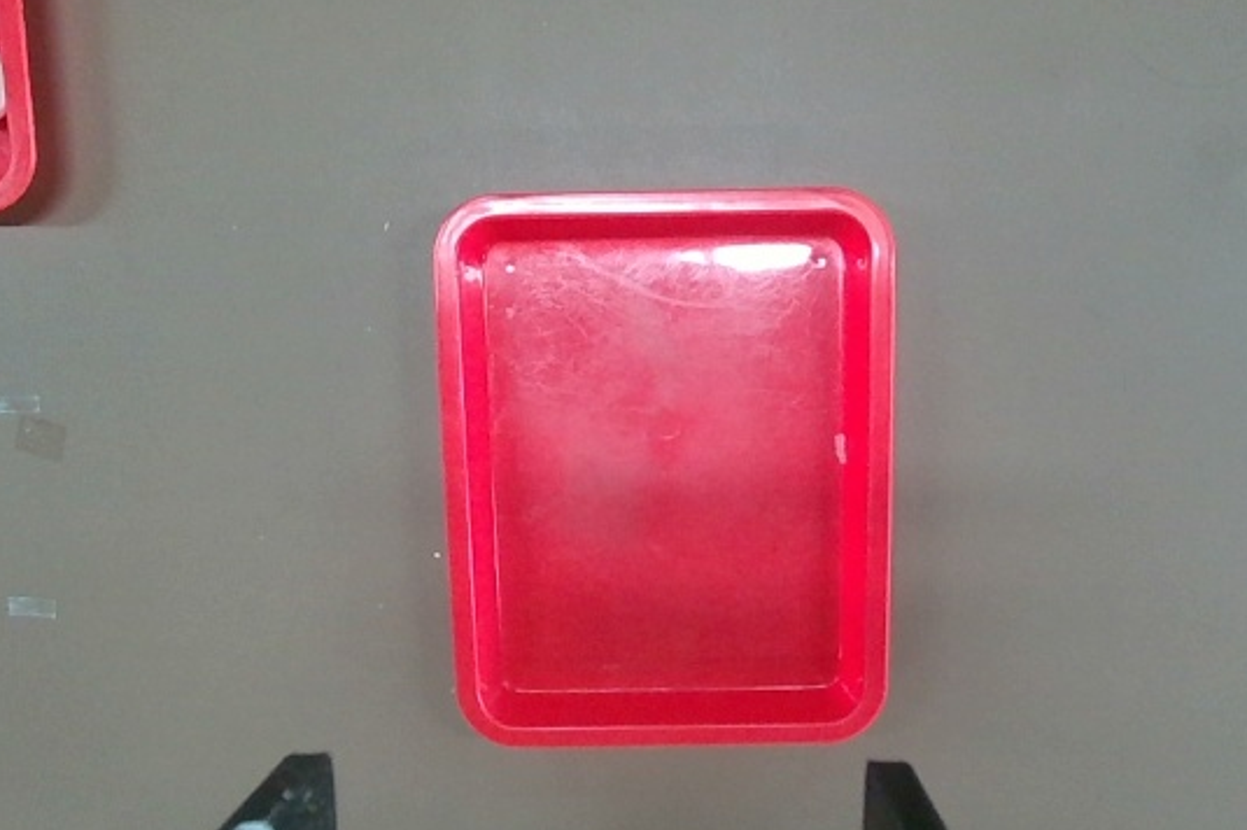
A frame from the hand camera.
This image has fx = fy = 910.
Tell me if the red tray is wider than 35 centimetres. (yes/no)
no
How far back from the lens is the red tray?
The distance from the camera to the red tray is 56.4 centimetres.
